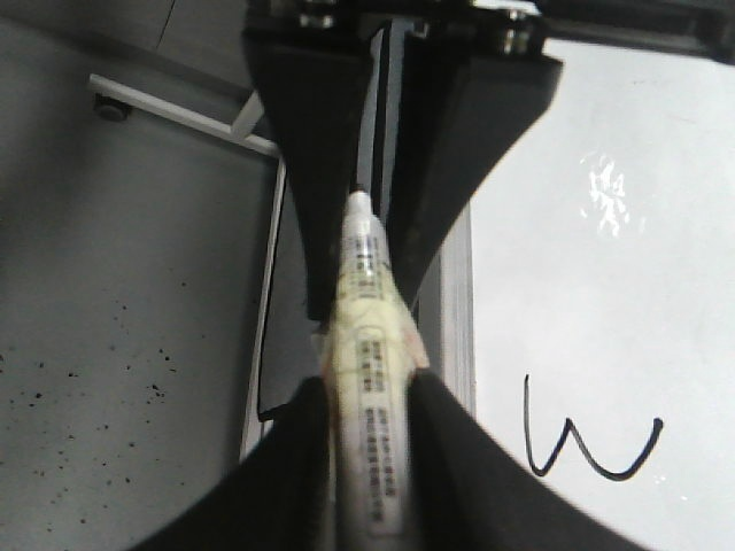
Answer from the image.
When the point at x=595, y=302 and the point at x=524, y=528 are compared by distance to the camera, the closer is the point at x=524, y=528.
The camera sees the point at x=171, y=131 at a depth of 118 centimetres.
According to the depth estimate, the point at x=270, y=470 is 8 centimetres from the camera.
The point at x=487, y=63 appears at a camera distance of 10 centimetres.
